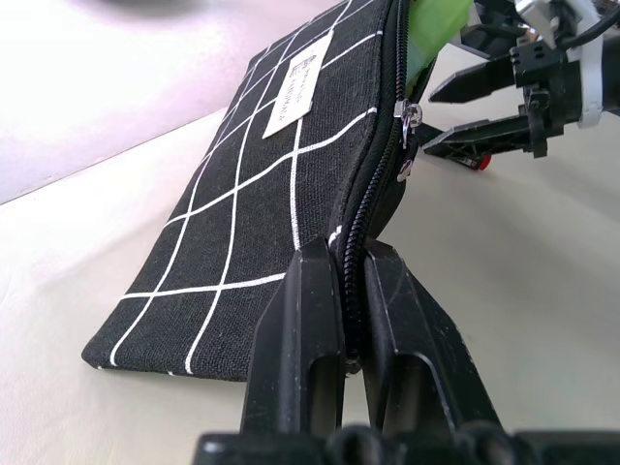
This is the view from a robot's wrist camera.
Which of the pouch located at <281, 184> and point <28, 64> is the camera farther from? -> point <28, 64>
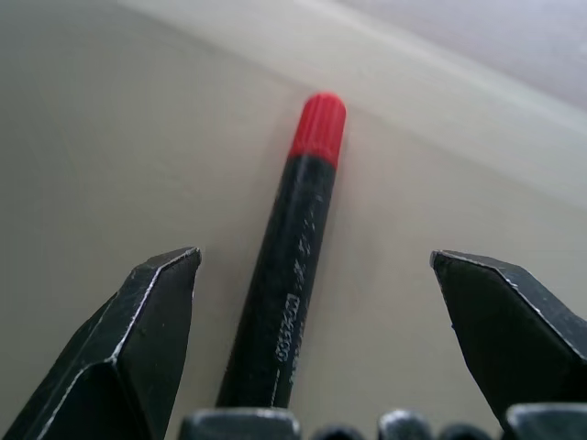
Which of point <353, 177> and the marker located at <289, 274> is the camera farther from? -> point <353, 177>
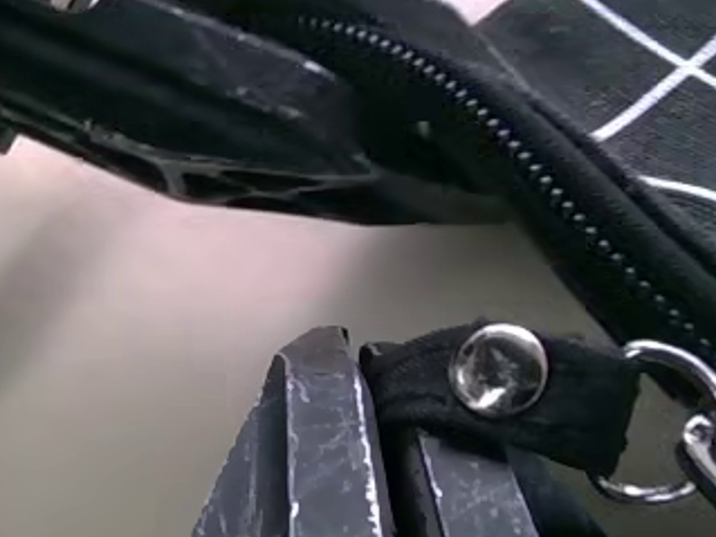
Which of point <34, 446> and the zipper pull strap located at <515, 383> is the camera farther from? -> point <34, 446>
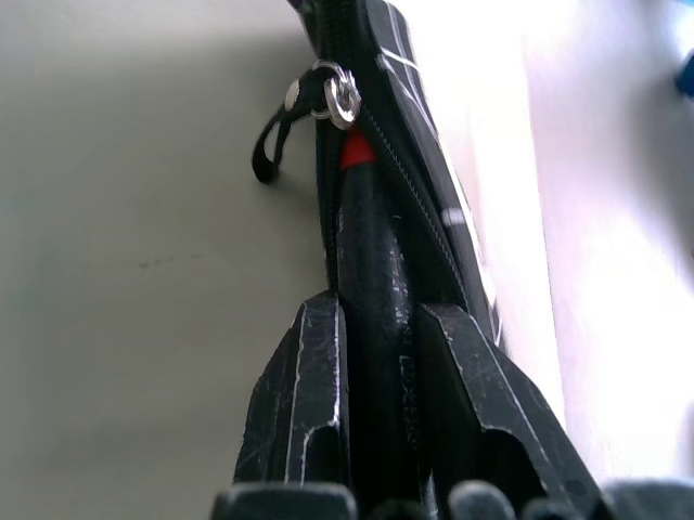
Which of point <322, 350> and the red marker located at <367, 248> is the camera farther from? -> red marker located at <367, 248>
